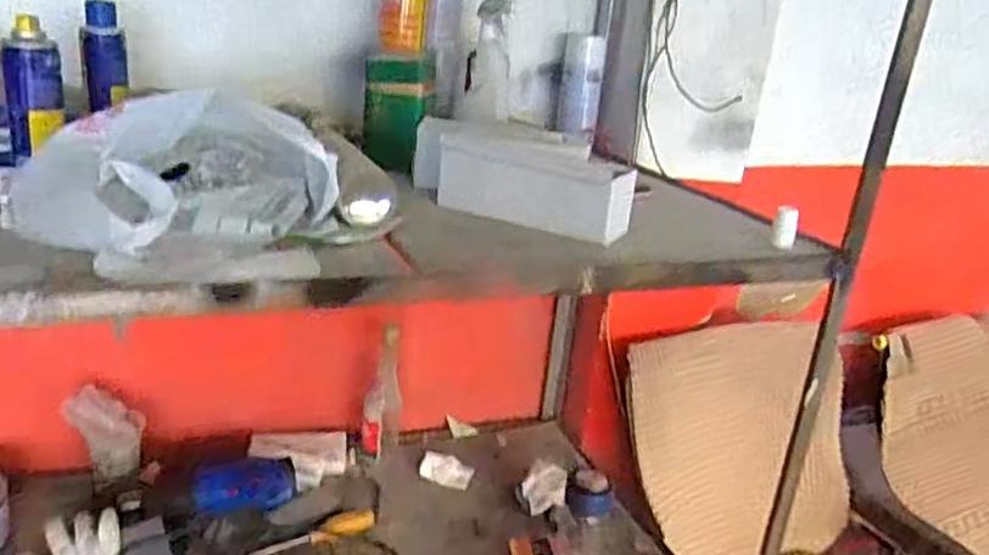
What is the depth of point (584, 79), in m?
1.250
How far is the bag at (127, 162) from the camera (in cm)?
74.1
